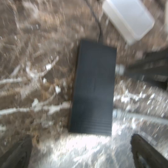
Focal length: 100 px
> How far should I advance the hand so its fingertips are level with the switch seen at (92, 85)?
around 82mm
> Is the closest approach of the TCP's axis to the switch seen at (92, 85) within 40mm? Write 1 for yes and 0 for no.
1
